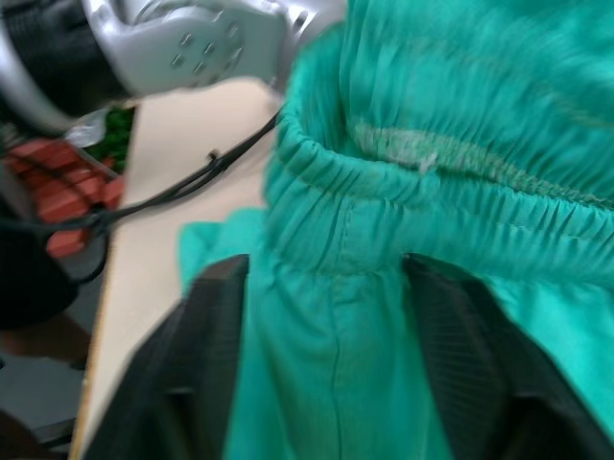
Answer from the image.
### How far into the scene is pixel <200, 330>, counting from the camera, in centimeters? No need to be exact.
about 7 centimeters

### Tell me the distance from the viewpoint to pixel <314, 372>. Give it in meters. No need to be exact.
about 0.10 meters

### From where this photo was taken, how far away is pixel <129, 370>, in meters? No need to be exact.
about 0.07 meters

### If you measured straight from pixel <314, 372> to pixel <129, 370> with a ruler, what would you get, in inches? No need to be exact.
about 2 inches

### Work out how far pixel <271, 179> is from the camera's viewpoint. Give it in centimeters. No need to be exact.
about 9 centimeters

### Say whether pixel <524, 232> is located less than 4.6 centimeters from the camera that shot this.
no

